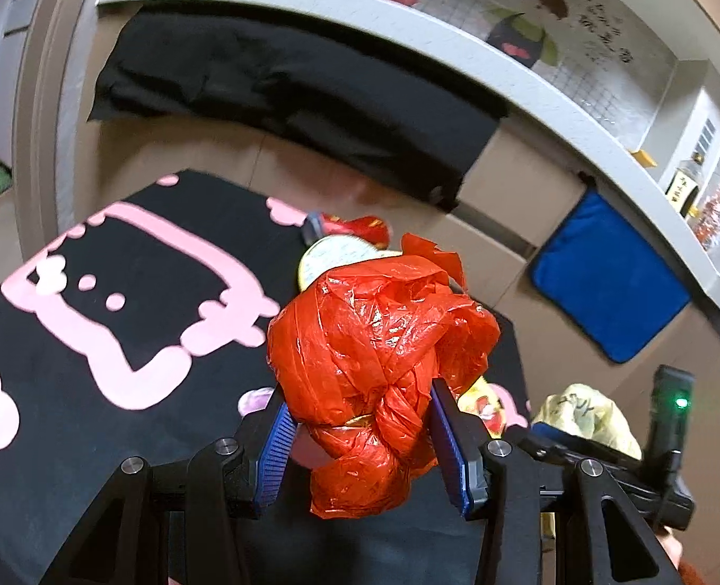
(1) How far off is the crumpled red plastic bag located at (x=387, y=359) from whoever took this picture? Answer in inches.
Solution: about 4.0 in
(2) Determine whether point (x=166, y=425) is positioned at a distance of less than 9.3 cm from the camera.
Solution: no
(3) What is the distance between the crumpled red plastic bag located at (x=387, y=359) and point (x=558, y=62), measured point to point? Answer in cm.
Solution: about 108.8 cm
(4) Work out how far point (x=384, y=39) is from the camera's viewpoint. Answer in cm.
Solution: about 32.3 cm
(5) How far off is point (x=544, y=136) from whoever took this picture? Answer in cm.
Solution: about 36.2 cm
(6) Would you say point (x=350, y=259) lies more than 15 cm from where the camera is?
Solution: yes
